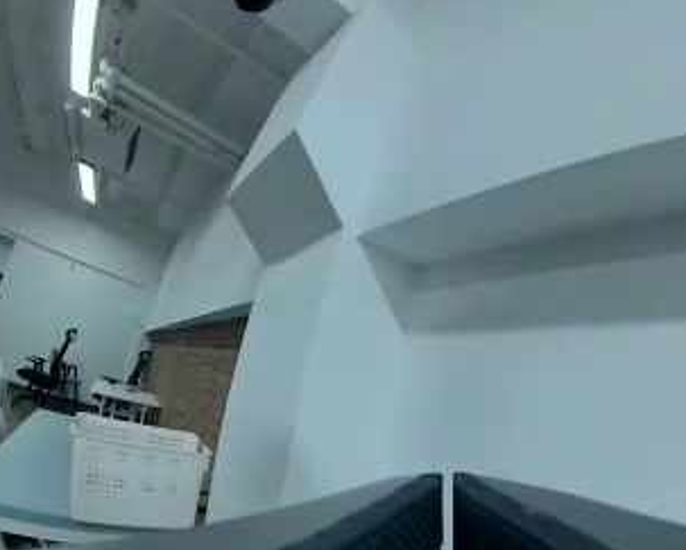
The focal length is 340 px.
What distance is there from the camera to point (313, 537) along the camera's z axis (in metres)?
0.068

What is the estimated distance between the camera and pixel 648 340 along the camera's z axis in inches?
11.45

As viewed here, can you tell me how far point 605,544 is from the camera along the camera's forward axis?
44mm

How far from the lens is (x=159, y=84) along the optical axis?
2736 millimetres

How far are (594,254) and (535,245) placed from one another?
0.101 m

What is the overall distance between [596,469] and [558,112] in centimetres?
45.4

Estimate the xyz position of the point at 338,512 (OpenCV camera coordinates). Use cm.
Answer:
(-0.4, 6.1, 7.9)

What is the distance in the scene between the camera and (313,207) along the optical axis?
66.8 cm

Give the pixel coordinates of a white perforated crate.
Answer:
[132,469]

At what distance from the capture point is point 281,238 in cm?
80.6

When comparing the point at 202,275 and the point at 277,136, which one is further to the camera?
the point at 202,275

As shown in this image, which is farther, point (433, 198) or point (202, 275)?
point (202, 275)

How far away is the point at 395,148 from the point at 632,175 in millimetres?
446

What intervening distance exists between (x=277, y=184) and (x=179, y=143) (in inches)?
98.16

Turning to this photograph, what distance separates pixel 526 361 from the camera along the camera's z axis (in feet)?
1.385

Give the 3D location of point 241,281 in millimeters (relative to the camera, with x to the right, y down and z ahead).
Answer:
(-382, 22, 1327)

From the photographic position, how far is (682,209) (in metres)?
0.294

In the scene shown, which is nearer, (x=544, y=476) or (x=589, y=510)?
(x=589, y=510)
